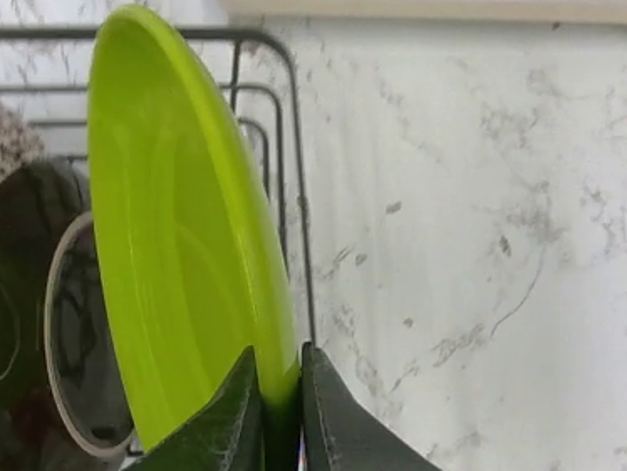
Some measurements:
Query: Looking at this photo, is the spot at pixel 430,379 farther from the camera than the lime-green plate near 178,220?
Result: yes
Query: From where this photo was taken, how far away is the spot at pixel 554,225?
Result: 422 mm
Query: Depth reading at the spot at pixel 84,76?
Result: 426 mm
